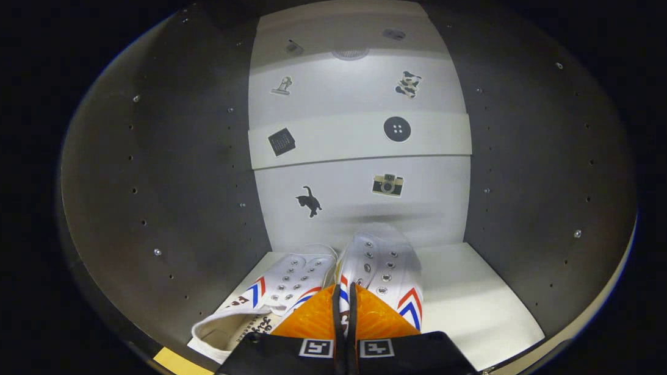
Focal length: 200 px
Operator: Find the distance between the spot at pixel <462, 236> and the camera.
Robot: 10.5 inches.
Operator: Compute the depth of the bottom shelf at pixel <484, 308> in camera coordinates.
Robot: 4.7 inches.
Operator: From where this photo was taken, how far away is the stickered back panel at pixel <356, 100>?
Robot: 10.4 inches.
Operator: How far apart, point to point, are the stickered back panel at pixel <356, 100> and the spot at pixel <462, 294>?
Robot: 12.4 inches.
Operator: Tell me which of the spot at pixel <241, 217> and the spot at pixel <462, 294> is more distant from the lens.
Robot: The spot at pixel <241, 217>.
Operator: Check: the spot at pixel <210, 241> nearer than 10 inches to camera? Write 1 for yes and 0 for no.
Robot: 1
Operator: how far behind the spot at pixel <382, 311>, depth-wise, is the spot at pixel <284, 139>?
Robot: 7.8 inches.
